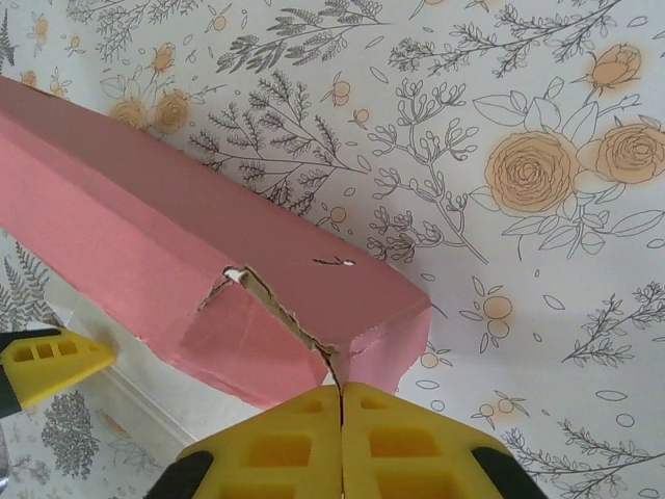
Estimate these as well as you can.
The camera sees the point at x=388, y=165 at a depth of 214 millimeters.
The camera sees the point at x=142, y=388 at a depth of 271 millimeters.
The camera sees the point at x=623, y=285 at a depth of 175 millimeters.
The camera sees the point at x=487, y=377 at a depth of 194 millimeters.
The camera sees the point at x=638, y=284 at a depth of 173 millimeters.
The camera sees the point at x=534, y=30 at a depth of 190 millimeters.
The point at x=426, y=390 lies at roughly 204 millimeters from the camera.
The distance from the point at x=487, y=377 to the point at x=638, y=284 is 77 millimeters.
